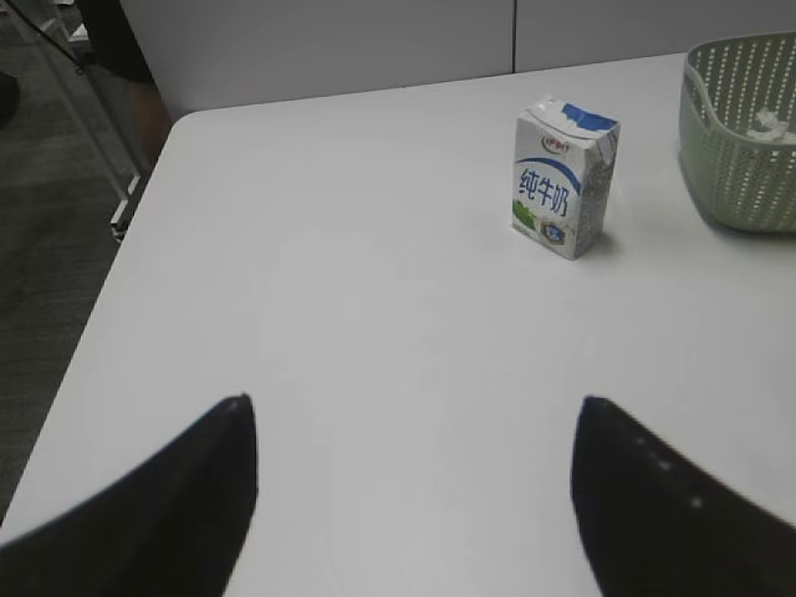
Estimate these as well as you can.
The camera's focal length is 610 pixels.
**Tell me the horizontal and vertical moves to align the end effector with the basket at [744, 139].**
right by 231 mm, up by 16 mm

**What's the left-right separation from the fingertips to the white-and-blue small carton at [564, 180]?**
right by 111 mm

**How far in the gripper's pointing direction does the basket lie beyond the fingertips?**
331 mm

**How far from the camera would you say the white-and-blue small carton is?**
435 mm

